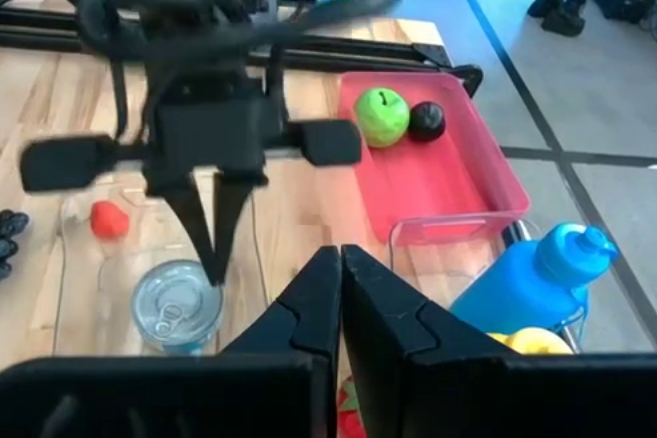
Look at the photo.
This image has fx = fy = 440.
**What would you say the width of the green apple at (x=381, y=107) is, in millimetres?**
~69 mm

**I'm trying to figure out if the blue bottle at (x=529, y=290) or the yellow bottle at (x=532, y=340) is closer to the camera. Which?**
The yellow bottle

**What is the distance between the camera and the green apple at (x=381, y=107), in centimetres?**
~57.3 cm

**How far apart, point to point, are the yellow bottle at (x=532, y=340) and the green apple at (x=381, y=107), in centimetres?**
~36.4 cm

